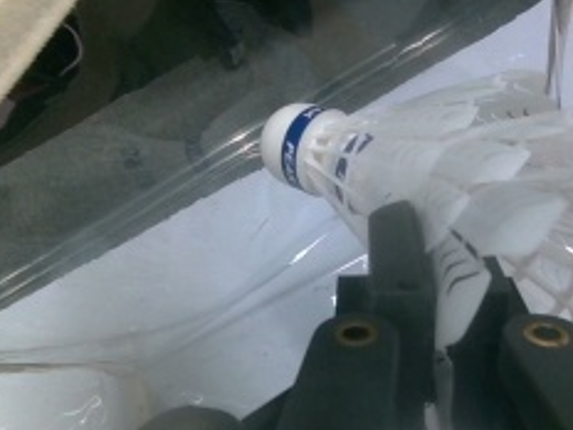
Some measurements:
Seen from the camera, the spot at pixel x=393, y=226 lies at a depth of 103 mm.
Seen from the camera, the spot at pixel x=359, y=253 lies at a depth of 281 mm.
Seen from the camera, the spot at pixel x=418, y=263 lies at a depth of 87 mm.
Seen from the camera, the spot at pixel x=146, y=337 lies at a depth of 289 mm.
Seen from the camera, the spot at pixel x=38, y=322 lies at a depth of 315 mm.
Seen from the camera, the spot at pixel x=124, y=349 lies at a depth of 288 mm.
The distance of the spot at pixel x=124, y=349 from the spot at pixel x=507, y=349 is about 252 mm.
